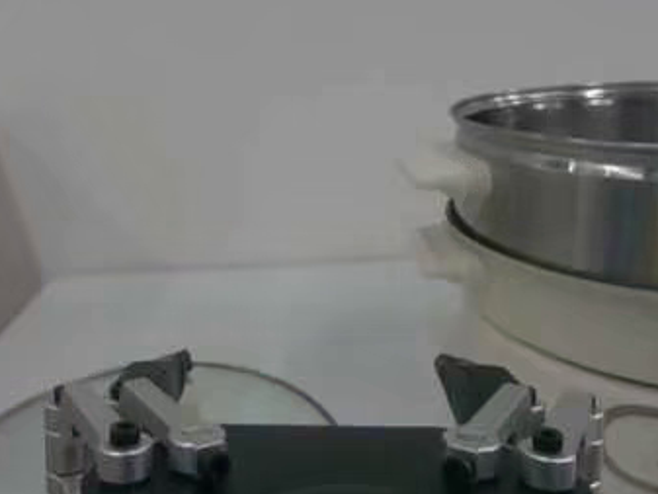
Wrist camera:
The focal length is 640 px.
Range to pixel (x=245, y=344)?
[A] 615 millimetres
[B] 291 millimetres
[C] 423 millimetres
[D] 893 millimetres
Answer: [A] 615 millimetres
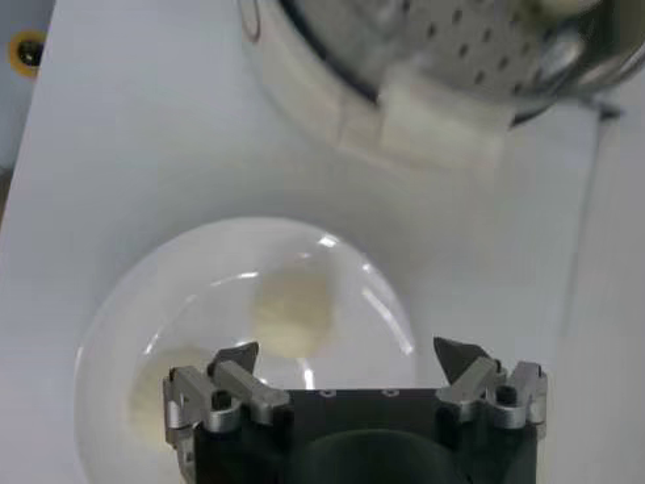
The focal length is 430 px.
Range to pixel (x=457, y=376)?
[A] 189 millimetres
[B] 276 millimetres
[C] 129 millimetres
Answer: [A] 189 millimetres
